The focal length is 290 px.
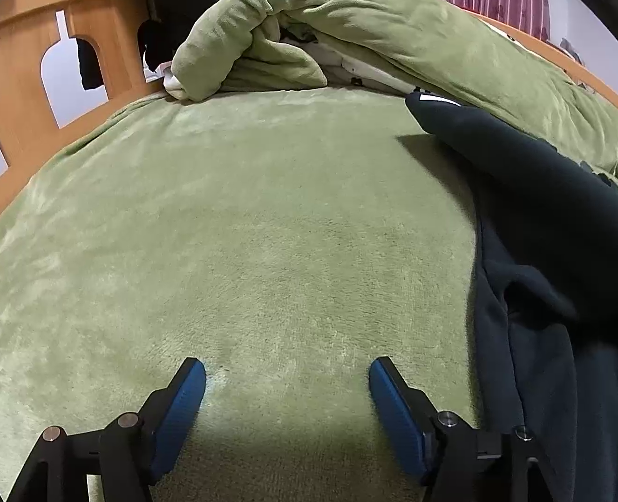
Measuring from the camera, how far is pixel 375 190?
188 millimetres

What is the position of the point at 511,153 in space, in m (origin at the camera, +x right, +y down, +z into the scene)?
(0.125, -0.065, 0.137)

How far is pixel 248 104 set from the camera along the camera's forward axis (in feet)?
1.251

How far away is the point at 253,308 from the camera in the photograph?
0.122m

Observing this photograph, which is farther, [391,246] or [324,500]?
[391,246]

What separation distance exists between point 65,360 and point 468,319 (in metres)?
0.199

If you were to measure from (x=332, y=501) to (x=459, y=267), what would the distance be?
12.5 cm

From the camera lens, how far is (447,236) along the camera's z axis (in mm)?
156

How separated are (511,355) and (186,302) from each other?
0.148m

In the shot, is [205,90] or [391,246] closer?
[391,246]

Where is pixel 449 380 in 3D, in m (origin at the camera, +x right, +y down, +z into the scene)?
(0.057, 0.049, 0.095)

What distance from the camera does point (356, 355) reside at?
0.105m

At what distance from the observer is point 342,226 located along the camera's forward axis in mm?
160

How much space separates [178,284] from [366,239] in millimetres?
101

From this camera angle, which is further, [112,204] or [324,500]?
[112,204]

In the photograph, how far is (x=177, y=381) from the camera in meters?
0.083

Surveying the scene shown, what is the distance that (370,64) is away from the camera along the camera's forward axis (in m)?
0.391
